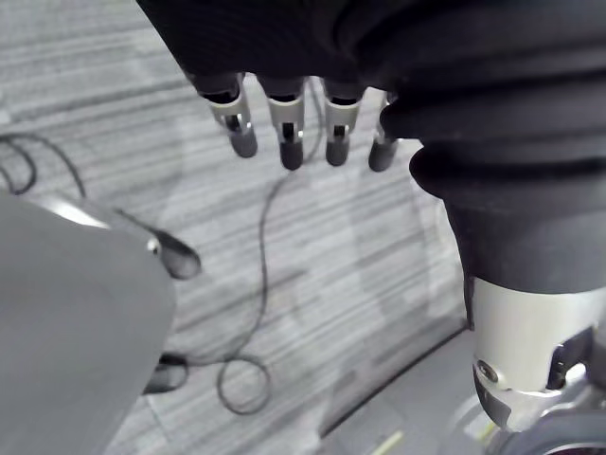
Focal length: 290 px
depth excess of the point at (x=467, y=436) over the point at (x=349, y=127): 37.6 cm
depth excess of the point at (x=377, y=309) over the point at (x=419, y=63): 68.5 cm
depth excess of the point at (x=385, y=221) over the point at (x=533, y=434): 24.7 cm
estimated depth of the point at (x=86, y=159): 50.5 cm
